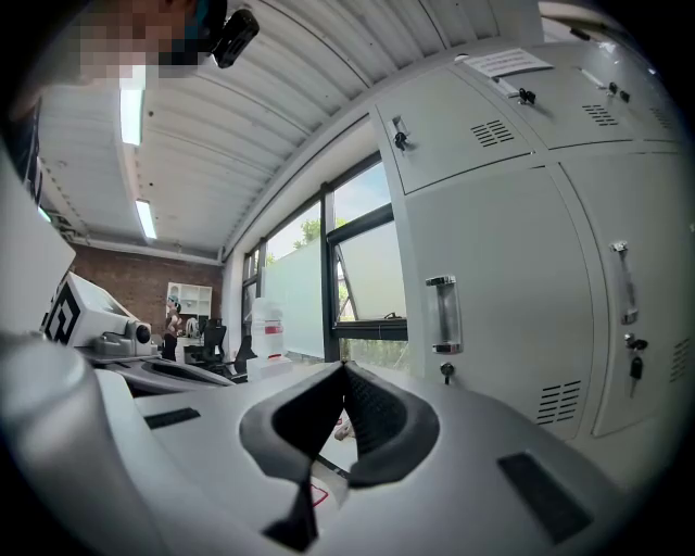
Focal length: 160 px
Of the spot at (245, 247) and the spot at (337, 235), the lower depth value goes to the spot at (337, 235).
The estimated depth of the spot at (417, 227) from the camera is 0.9ft.
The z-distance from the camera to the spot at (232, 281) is 9.5ft.
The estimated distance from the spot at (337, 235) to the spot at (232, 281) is 8.8ft.
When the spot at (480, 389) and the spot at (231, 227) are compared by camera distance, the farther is the spot at (231, 227).
